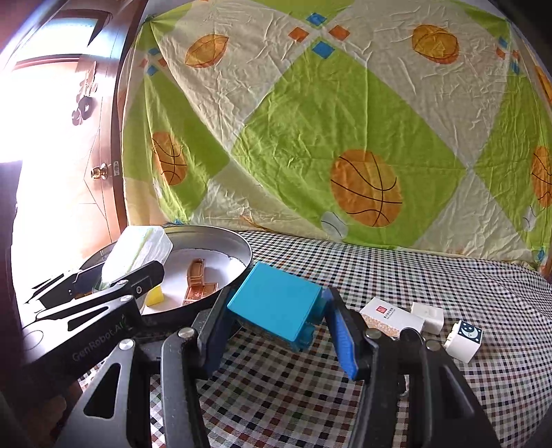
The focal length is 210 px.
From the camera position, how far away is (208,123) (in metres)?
0.446

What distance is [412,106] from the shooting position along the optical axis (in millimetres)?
294

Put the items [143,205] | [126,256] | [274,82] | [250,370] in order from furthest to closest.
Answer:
[143,205]
[274,82]
[250,370]
[126,256]

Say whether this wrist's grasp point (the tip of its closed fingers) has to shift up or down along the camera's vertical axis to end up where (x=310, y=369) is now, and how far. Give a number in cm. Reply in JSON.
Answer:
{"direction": "down", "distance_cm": 9.0}

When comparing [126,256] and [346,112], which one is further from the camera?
[346,112]

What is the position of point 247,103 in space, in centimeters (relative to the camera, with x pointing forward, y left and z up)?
(39.6, 6.8, 29.4)

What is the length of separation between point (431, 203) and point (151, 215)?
2.631ft

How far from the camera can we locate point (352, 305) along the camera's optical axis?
264mm

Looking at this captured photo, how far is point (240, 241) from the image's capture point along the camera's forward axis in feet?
1.041

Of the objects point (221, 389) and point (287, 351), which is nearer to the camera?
point (221, 389)

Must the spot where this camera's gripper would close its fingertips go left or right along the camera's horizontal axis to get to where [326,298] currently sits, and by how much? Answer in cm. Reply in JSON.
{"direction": "right", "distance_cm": 2.4}

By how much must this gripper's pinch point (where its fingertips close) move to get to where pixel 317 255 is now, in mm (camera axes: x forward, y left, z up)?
(283, -75, 1)

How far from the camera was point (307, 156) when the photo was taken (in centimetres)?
40.4

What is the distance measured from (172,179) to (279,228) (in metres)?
0.328

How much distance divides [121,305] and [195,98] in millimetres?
534

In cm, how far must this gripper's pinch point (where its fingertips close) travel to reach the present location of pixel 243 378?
10.2

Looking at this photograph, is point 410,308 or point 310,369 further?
point 410,308

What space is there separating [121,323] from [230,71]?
20.69 inches

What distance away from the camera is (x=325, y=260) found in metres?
0.392

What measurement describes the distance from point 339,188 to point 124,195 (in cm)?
67.1

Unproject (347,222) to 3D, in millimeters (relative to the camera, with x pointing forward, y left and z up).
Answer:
(443, -150, 31)

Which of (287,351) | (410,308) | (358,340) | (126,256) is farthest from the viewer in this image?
(410,308)

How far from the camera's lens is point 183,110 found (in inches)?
18.16

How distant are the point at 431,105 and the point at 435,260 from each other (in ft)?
1.080

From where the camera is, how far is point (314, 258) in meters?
0.403

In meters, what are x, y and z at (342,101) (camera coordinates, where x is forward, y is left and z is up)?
(0.338, -0.125, 0.265)

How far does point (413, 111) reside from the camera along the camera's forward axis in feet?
0.975
